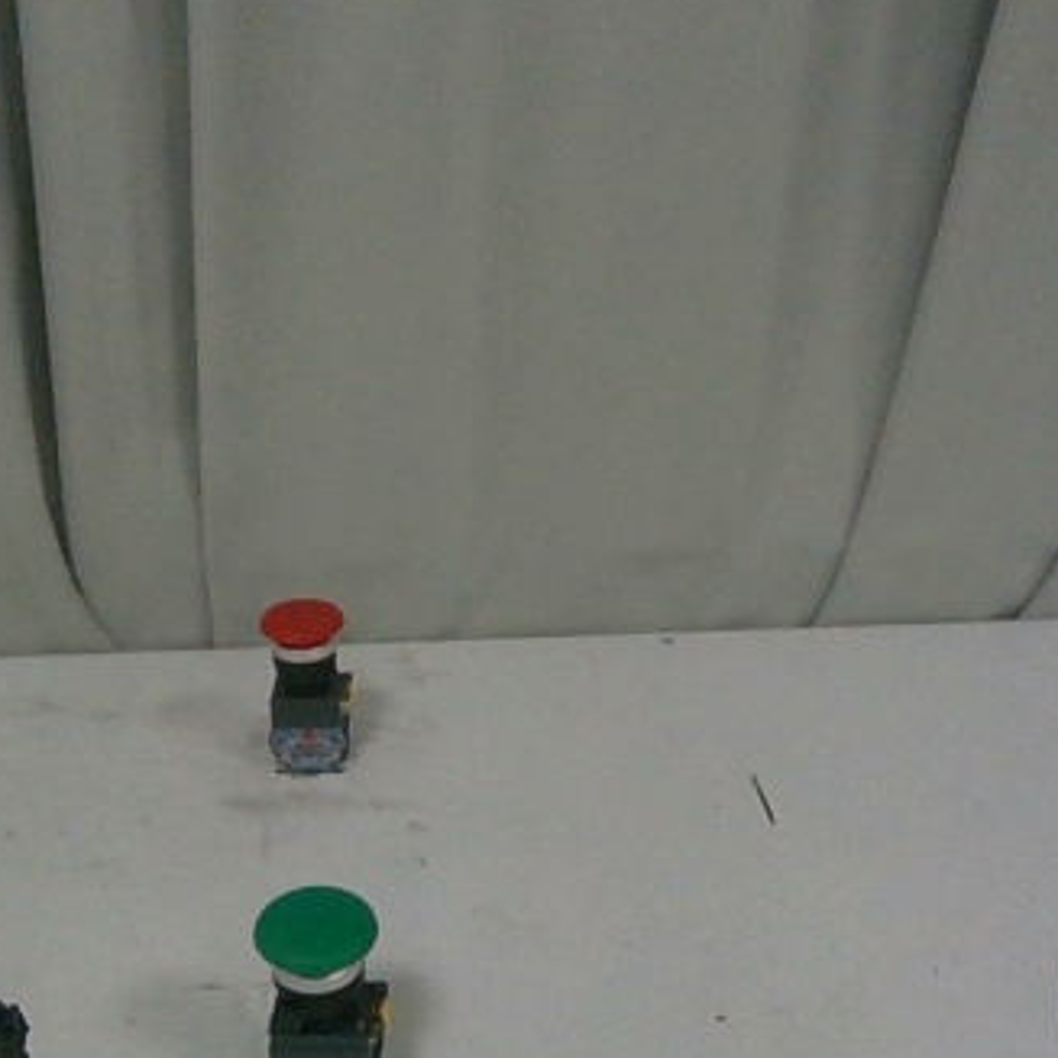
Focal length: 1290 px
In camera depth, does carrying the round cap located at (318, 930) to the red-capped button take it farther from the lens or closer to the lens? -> Farther
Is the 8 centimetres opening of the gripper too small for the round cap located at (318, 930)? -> Nope
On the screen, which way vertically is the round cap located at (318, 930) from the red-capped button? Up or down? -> Down
